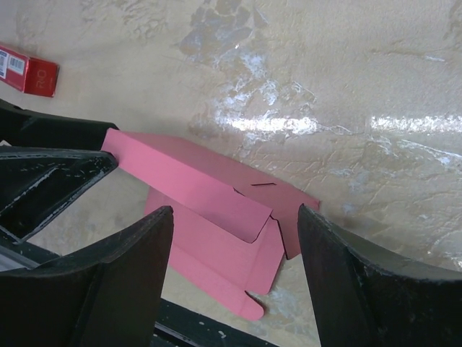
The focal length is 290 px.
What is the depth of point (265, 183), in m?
0.20
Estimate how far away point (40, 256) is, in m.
0.44
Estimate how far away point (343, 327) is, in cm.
8.5
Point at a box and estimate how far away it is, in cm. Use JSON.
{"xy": [32, 75], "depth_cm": 38.3}
